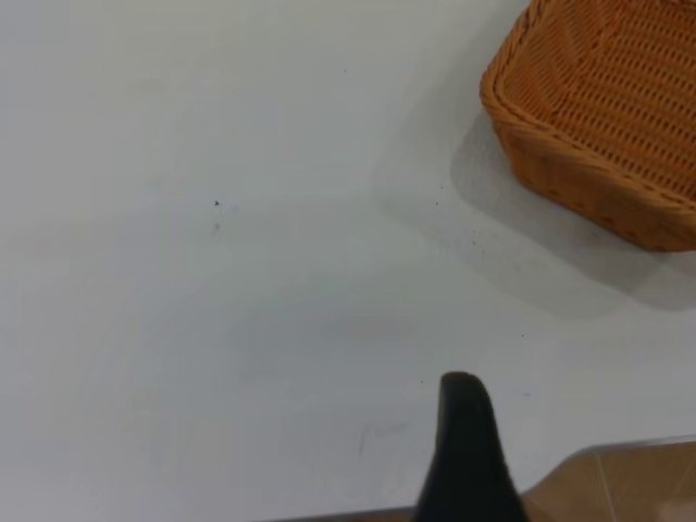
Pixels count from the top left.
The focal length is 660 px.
Prompt: What's the range from the camera to point column 185, row 489 (m)? Digits only.
Response: 0.412

Prompt: If I'm looking through this camera, how far away is point column 113, row 419 (m)? Digits only.
Response: 0.434

Prompt: Give me the depth of point column 35, row 87. Report lengths in m. Digits only.
Response: 0.561

Prompt: How far away does point column 299, row 417 sit from the point where this was shot (m)? Digits only.
Response: 0.431

Prompt: the depth at point column 365, row 324 (m)? Digits only.
Response: 0.459

Prompt: How far is point column 185, row 489 located from point column 365, row 324 (m)? Digits only.
Response: 0.155

